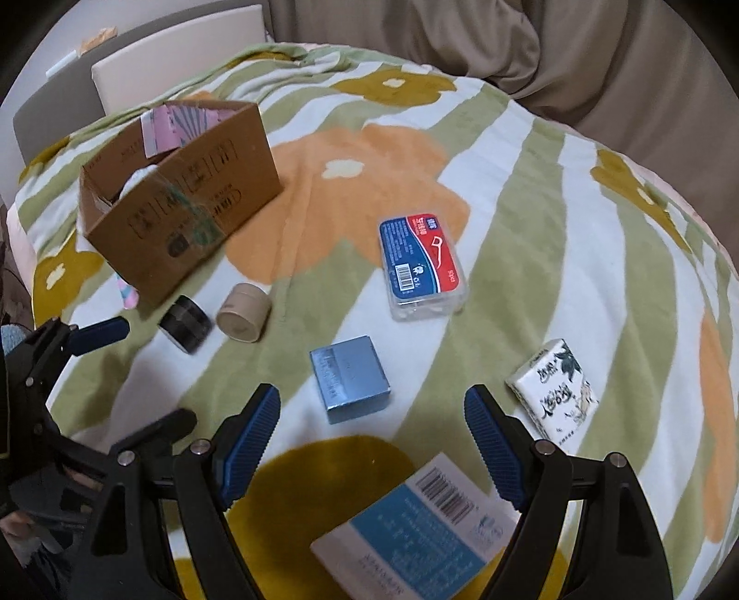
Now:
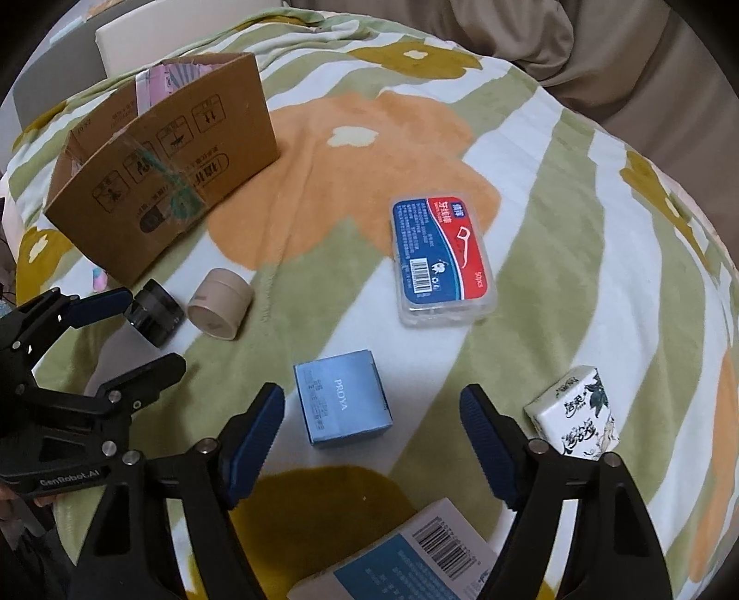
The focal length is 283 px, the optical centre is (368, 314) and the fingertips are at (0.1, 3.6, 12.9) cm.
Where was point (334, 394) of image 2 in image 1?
[343, 370]
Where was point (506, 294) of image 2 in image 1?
[478, 287]
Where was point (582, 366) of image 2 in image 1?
[552, 340]
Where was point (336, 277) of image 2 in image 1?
[339, 285]
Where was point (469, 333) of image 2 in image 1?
[450, 322]
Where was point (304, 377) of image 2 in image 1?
[318, 359]
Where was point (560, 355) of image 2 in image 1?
[530, 333]
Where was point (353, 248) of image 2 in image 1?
[351, 262]
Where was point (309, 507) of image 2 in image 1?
[326, 472]
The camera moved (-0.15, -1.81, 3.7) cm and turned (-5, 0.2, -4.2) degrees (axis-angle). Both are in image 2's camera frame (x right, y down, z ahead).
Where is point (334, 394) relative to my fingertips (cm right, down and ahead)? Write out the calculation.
Match in image 1: (343, 370)
Lens distortion: small
Corrected for the turn = (343, 370) rotated by (5, -0.2, 4.2) degrees = (339, 343)
Disparity in y = 343 - 394 = -51 px
Pixels from centre = 343 - 314 = 29 px
Depth = (focal length * move down - pixels from centre * move ahead) / disparity = (283 * (-1.81) - 29 * 3.7) / (-51) = (-512.23 - 107.3) / (-51) = -619.53 / (-51) = 12.1 cm
Right of the camera ≈ -1.5 cm
Down from the camera ≈ 3.6 cm
From the fingertips = (right, down, depth) - fingertips = (-1.5, 3.6, 12.1) - (0.1, 3.6, 12.9) = (-1.6, 0.0, -0.8) cm
If I closed now, would that point be between the fingertips? yes
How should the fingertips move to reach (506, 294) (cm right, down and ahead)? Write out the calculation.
Match in image 1: (478, 287)
Lens distortion: too large to triangulate
Depth ≈ 15.6 cm
Right of the camera ≈ 8.3 cm
Down from the camera ≈ -1.2 cm
From the fingertips = (right, down, depth) - fingertips = (8.3, -1.2, 15.6) - (0.1, 3.6, 12.9) = (8.2, -4.8, 2.7) cm
If I closed now, would that point be between the fingertips? no
